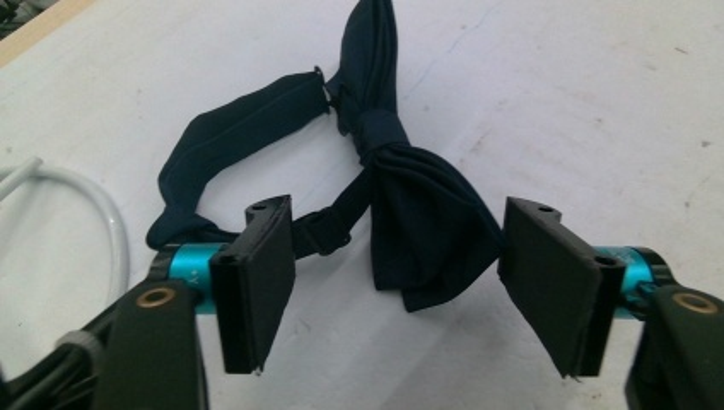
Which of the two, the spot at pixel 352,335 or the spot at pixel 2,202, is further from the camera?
The spot at pixel 2,202

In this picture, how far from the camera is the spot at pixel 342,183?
149 millimeters

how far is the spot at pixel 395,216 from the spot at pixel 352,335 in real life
50 millimeters

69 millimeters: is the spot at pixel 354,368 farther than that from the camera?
Yes

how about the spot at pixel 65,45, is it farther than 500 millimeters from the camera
No

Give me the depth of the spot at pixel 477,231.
88 millimeters

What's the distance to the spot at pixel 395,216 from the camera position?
101 millimeters

